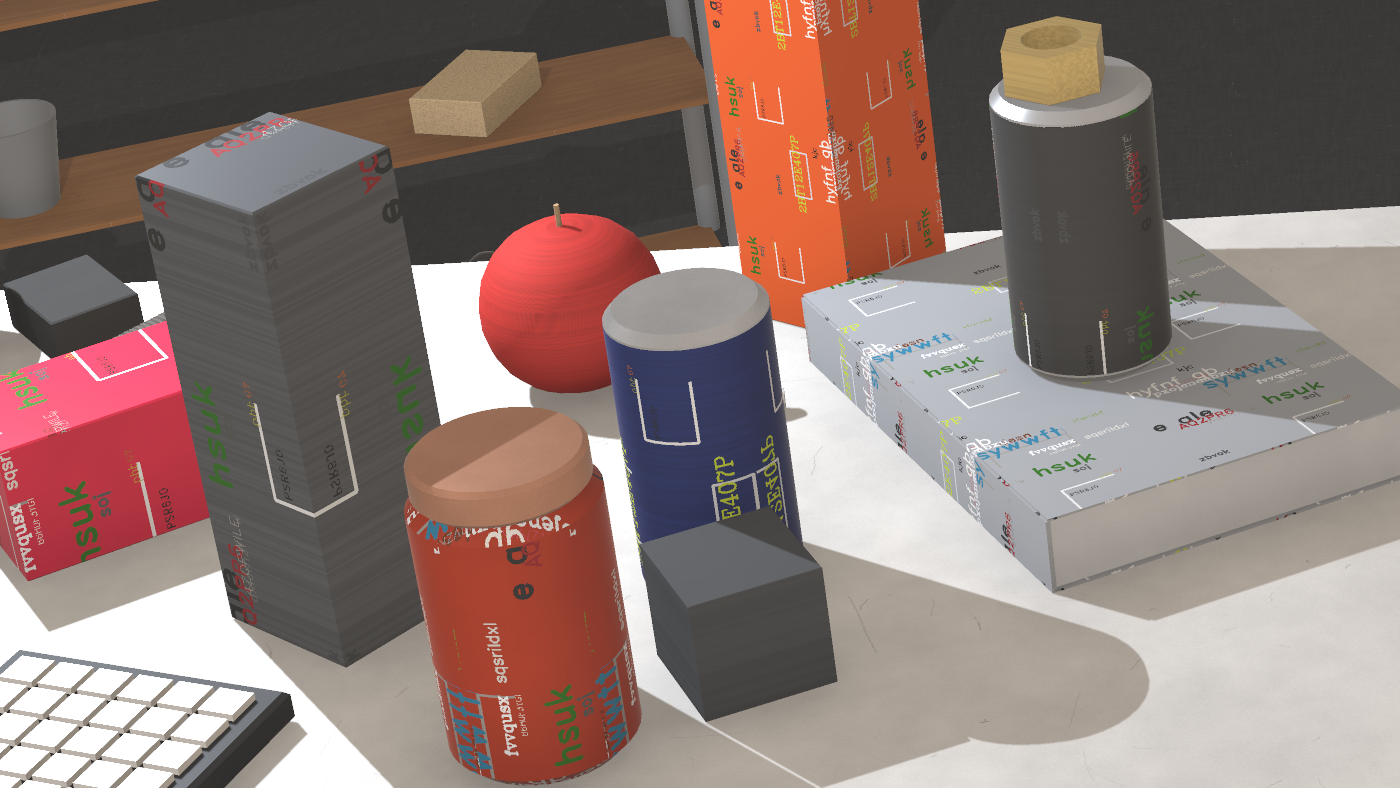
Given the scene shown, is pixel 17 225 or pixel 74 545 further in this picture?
pixel 17 225

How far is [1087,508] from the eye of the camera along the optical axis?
4.661 ft

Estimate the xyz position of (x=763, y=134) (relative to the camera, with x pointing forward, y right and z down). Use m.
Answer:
(1.628, 0.028, -0.115)

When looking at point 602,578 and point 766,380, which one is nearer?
point 602,578

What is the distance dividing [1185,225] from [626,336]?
1.306 feet

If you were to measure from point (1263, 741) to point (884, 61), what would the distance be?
42.2 centimetres

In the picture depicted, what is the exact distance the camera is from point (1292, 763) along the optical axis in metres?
1.305

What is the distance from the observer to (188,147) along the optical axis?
312.0 cm

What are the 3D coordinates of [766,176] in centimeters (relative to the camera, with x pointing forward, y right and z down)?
(163.8, 3.0, -9.7)

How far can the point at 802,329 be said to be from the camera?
1.665 meters

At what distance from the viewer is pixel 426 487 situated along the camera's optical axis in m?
1.309

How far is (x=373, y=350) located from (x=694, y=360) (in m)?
0.126

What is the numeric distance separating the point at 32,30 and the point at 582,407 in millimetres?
2482

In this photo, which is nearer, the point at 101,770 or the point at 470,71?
the point at 101,770

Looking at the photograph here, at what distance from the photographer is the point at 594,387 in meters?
1.619

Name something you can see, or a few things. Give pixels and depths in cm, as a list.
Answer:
- nut (1053, 60): 145.5 cm
- box (71, 306): 173.5 cm

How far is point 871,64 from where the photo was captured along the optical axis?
5.286ft

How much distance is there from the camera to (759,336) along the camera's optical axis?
1.413 metres
